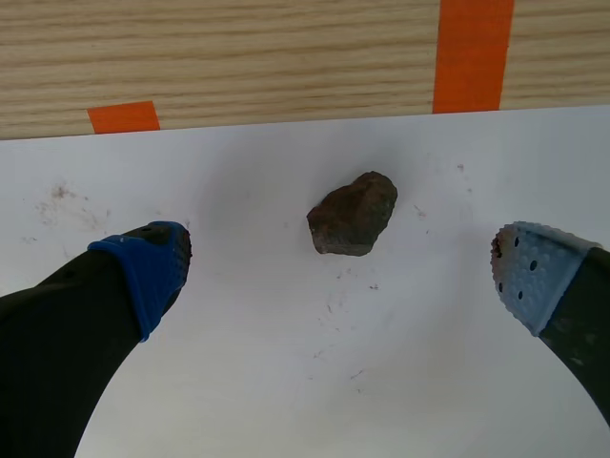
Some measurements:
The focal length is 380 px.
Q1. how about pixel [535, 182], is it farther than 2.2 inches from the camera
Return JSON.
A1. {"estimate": true}

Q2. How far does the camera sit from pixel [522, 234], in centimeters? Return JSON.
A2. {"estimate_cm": 9.5}

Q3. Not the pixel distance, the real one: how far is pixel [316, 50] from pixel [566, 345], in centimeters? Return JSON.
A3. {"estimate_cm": 9.8}

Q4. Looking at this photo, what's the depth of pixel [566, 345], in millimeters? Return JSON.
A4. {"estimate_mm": 84}

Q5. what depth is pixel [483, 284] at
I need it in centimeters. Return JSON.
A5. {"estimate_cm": 13.5}

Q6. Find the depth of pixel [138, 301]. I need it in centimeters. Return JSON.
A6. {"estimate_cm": 8.7}

